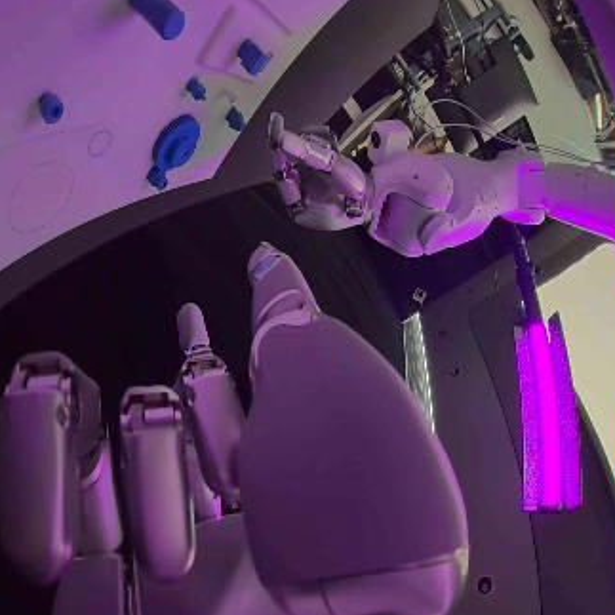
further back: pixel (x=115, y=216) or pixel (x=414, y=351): pixel (x=414, y=351)
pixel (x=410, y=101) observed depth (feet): 4.3
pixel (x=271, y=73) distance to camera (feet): 0.9
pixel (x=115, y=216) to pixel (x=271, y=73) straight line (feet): 0.8
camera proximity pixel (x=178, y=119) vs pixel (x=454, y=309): pixel (x=178, y=119)
